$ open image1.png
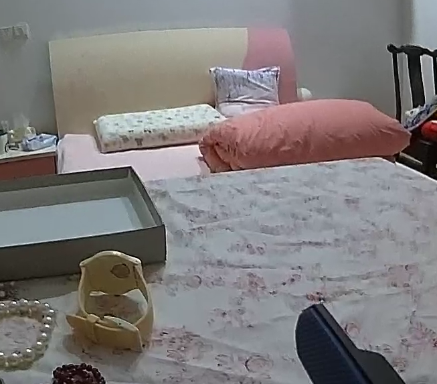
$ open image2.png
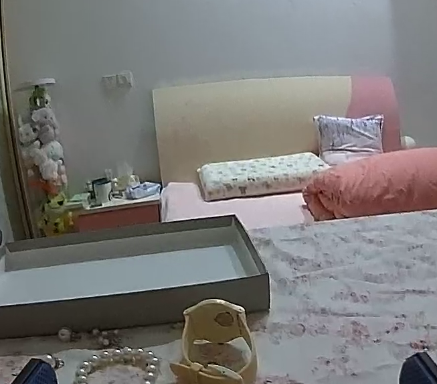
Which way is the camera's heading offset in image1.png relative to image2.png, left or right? right
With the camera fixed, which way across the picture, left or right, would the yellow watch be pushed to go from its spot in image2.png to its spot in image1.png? left
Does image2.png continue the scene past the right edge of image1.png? no
